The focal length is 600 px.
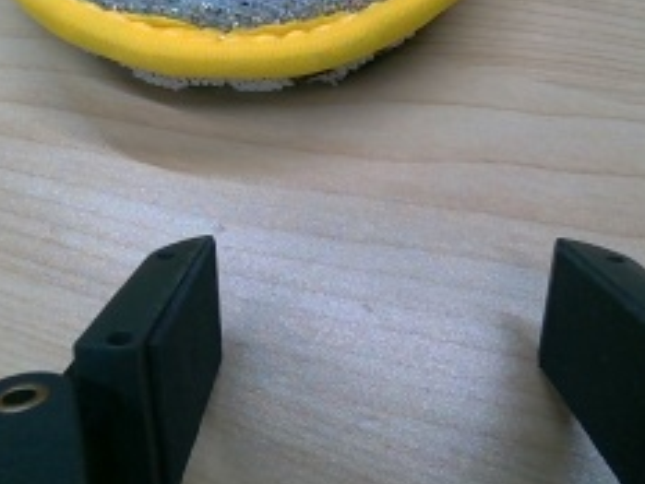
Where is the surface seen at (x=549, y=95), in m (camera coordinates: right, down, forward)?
(0.052, -0.034, 0.138)

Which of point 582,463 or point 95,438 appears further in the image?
point 582,463

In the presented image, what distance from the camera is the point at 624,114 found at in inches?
5.33

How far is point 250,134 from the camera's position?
5.24 inches

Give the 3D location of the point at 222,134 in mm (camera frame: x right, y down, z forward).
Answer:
(-22, -24, 133)

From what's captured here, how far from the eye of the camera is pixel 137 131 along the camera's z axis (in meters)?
0.134

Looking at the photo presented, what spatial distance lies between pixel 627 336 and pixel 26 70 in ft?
0.456

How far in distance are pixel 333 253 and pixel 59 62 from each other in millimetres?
83

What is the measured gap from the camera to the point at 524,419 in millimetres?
100

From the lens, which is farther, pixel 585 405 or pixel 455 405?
pixel 455 405

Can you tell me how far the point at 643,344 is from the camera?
6.9 cm

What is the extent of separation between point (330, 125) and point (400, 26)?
0.026 meters

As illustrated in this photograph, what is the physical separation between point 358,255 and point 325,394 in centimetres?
2.8

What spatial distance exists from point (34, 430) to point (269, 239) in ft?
0.219

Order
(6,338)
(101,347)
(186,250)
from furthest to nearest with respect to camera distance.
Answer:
(6,338) > (186,250) > (101,347)

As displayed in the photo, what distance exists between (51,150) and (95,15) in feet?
0.102

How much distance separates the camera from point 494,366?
10.5 cm

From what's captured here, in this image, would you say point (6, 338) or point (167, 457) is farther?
point (6, 338)

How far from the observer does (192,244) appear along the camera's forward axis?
9.0 centimetres

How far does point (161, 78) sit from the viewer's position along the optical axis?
5.16 inches

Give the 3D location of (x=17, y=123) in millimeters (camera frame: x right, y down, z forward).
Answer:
(-68, -26, 136)

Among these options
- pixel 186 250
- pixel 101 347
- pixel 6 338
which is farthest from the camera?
pixel 6 338

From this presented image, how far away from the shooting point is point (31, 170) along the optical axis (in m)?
0.129
